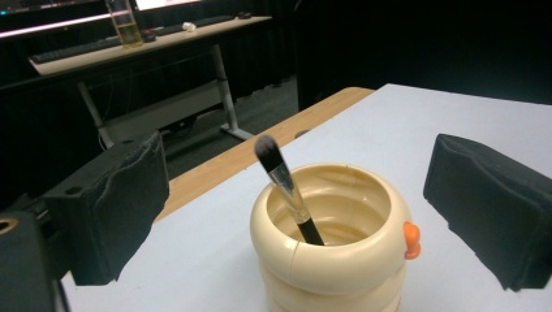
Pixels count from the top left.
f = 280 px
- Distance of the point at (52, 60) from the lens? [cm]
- It's about 106.6 cm away.
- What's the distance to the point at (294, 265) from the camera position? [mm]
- I'd estimate 154 mm.
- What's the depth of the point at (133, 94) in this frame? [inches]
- About 60.4 in.
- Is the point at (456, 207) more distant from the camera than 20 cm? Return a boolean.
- false
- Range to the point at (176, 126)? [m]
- Looks like 2.104 m.
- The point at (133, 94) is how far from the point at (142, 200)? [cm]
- Roughly 167.0 cm.
